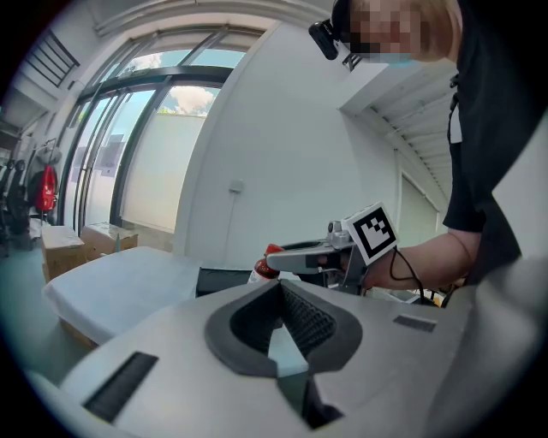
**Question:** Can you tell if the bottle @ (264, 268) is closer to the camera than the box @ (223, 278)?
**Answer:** yes

